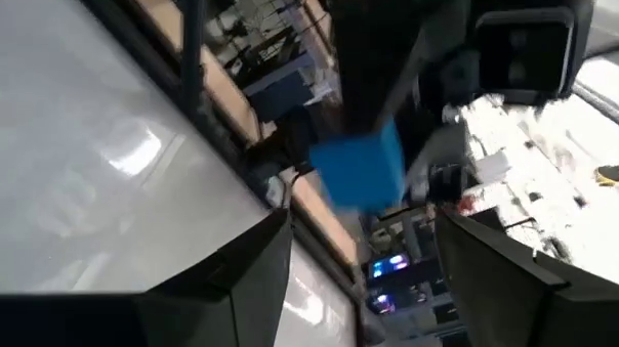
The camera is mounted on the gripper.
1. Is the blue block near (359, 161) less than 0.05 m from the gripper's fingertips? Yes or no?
Yes.
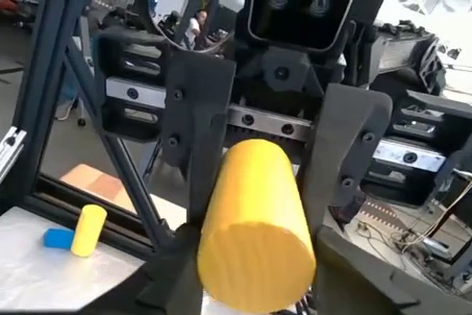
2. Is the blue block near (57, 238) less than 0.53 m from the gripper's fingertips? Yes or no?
Yes.
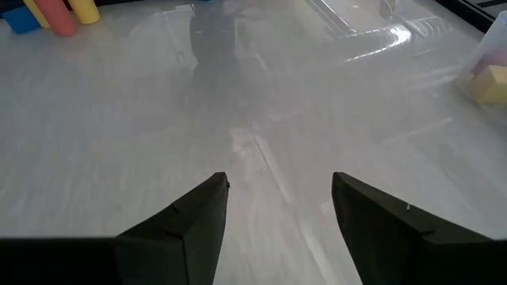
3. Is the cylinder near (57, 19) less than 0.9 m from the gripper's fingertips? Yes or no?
Yes.
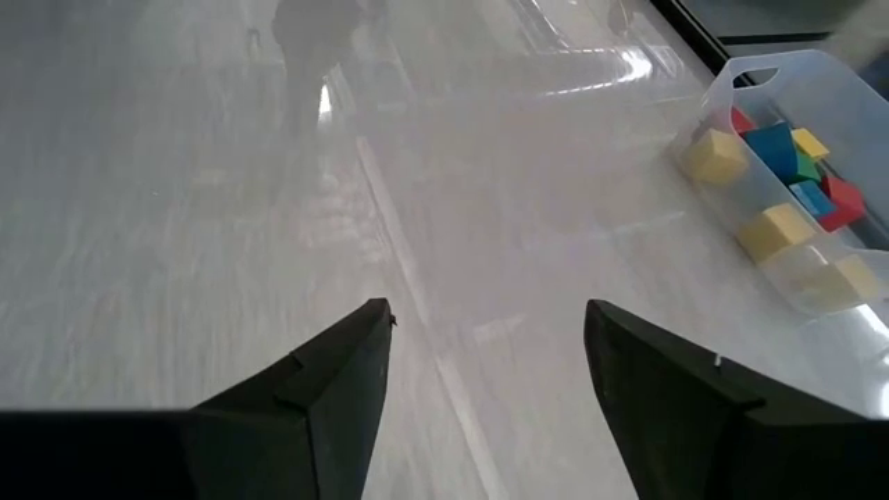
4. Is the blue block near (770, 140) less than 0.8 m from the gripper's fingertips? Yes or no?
Yes.
